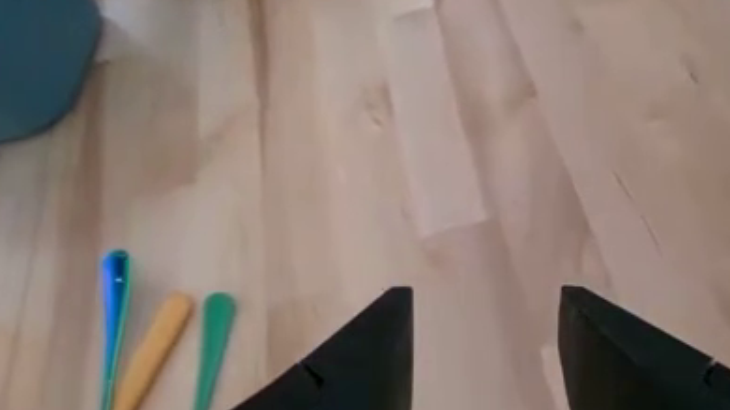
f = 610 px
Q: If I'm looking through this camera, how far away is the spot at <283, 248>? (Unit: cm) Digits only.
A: 37.1
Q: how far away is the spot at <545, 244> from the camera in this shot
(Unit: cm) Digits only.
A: 32.3
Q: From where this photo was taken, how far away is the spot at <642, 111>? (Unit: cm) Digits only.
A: 35.2
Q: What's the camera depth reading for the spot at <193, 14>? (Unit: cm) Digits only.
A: 52.0
